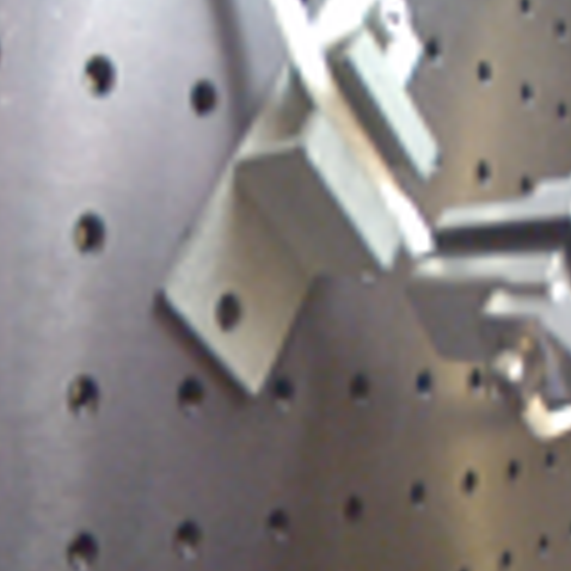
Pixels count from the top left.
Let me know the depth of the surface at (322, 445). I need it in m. It's roughly 0.161 m from the lens.
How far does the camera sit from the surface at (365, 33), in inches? 5.1 in from the camera.
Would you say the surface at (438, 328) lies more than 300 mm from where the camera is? No.
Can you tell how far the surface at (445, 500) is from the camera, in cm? It's 19.0 cm away.
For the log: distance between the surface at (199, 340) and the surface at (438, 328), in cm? ~5.2 cm
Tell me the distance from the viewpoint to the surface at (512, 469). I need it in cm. It's roughly 21.7 cm from the lens.
